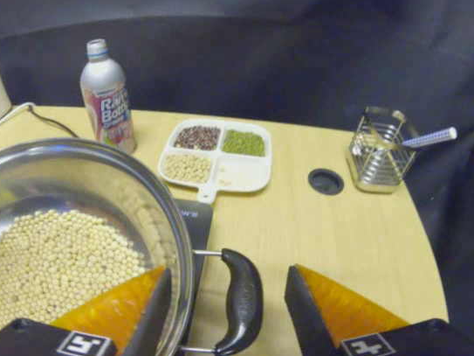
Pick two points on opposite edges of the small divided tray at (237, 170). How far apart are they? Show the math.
True span ≈ 16.2 cm
Edges: (160, 155), (270, 167)
Span in the image = √((270 - 160)² + (167 - 155)²) = 111 px
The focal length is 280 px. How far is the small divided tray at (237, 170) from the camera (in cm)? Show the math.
Depth = focal length · true span / span in the image = 280 · 16.2 / 111 = 40.9 cm
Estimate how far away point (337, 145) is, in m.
0.46
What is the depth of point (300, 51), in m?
0.51
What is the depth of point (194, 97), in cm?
61.5
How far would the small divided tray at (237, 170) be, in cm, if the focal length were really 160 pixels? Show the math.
Depth = focal length · true span / span in the image = 160 · 16.2 / 111 = 23.4 cm
